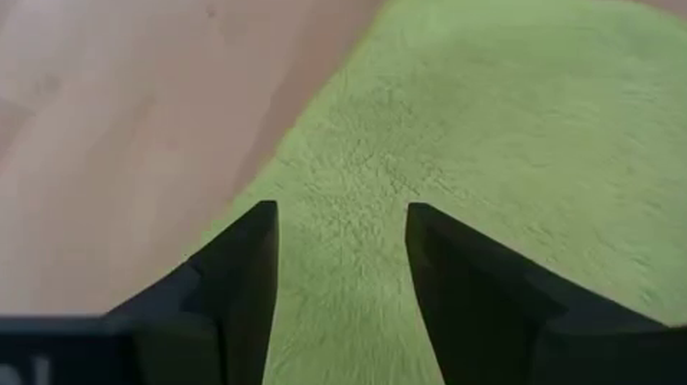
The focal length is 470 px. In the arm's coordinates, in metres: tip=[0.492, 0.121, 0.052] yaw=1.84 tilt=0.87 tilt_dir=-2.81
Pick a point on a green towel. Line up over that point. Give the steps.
Green towel: pixel (533, 107)
Where the gripper would land: (337, 294)
Error right in the picture: about 0.080 m
Error up in the picture: about 0.070 m
Picture right, in the arm's axes = (cos(yaw), sin(yaw)) = (cos(1.84), sin(1.84)) = (-0.266, 0.964)
Picture up, in the arm's axes = (-sin(yaw), cos(yaw)) = (-0.964, -0.266)
Move = error right * picture right + error up * picture up = 0.080 * (-0.266, 0.964) + 0.070 * (-0.964, -0.266) = (-0.089, 0.058) m
Target = tip + move = (0.492, 0.121) + (-0.089, 0.058) = (0.403, 0.179) m
Distance to move = sqrt((-0.089)^2 + 0.058^2) = 0.106 m
Lined up before moving (within 0.02 m)? 0.106 >= 0.02, so no
